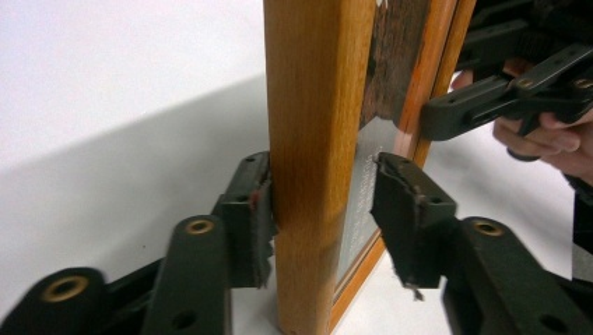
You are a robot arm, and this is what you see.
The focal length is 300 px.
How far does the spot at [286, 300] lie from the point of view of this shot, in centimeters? Roughly 11.6 centimeters.
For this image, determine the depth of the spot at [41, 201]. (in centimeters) Roughly 13.8 centimeters.
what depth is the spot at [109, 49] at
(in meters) Roughly 0.206 meters.
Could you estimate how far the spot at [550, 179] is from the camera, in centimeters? Roughly 34.7 centimeters.
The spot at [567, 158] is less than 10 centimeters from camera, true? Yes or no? No.
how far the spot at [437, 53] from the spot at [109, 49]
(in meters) Roughly 0.205 meters.
